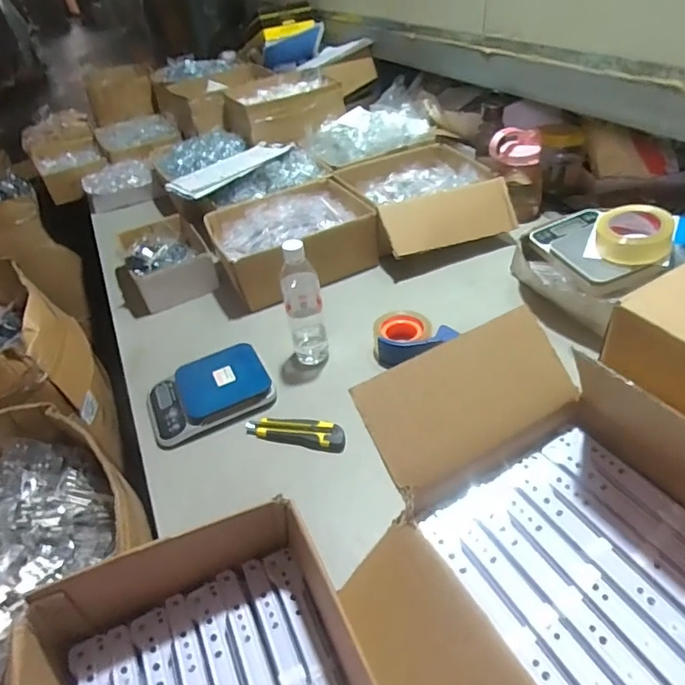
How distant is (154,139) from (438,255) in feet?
3.424

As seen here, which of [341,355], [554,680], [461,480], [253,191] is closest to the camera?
[554,680]

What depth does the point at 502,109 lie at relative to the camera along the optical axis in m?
1.202

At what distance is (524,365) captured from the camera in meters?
0.530

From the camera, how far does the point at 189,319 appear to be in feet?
3.349

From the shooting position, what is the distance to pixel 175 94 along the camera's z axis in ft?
5.114

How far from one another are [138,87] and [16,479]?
161.8cm

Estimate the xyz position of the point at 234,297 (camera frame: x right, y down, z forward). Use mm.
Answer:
(-233, -96, 1056)

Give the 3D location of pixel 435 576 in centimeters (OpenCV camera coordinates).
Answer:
(8.0, 20.1, 42.2)

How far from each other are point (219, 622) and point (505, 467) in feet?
1.095

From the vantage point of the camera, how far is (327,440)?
728mm

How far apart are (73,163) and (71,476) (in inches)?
50.64

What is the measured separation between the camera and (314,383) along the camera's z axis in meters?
0.847

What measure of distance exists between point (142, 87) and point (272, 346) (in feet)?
4.895

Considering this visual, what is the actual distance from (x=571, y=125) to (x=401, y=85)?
56.3 cm

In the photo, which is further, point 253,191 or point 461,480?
point 253,191

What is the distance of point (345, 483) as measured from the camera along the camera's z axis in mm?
692

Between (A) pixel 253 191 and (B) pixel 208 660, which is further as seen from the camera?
(A) pixel 253 191

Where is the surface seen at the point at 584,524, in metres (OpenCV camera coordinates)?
(0.229, 0.172, 0.467)

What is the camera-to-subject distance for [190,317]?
102.4 cm

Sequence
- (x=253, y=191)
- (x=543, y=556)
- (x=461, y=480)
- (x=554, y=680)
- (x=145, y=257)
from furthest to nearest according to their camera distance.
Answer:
(x=253, y=191)
(x=145, y=257)
(x=461, y=480)
(x=543, y=556)
(x=554, y=680)

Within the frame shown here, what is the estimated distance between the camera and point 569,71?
1036 millimetres

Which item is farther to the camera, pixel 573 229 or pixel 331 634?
pixel 573 229
